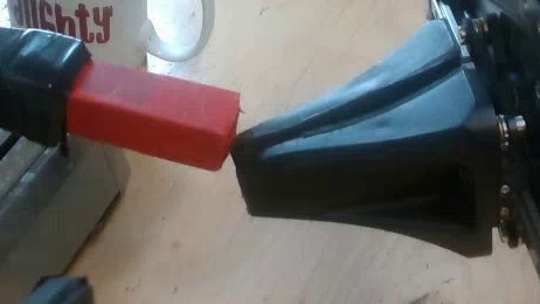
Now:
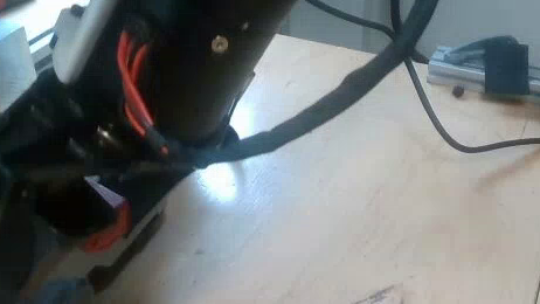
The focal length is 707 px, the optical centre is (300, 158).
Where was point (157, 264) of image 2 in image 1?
[121, 261]
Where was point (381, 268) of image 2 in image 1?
[410, 268]
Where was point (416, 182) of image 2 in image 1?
hidden
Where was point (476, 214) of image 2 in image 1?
hidden
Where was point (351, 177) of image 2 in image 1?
hidden
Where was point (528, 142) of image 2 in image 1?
out of view
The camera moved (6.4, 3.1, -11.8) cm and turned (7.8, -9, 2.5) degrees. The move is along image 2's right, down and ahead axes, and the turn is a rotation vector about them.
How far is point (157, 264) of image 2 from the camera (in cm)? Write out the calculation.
In image 1: (121, 261)
Lens distortion: small
Without the rotation = (121, 261) rotated by (-7.8, 9, -2.5) degrees = (239, 363)
Parallax in y = 363 - 264 = 99 px
Pixels from centre = 363 - 158 = 205 px
Depth = (focal length * move down - pixels from centre * move ahead) / parallax = (707 * 3.1 - 205 * (-11.8)) / 99 = (2191.7 - (-2419)) / 99 = 4610.7 / 99 = 46.6 cm
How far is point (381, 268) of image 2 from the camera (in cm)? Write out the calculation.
In image 1: (410, 268)
Lens distortion: small
Without the rotation = (410, 268) rotated by (-7.8, 9, -2.5) degrees = (541, 368)
Parallax in x = 541 - 381 = 160 px
Pixels from centre = 541 - 300 = 241 px
Depth = (focal length * move right - pixels from centre * move ahead) / parallax = (707 * 6.4 - 241 * (-11.8)) / 160 = (4524.8 - (-2843.8)) / 160 = 7368.6 / 160 = 46.1 cm
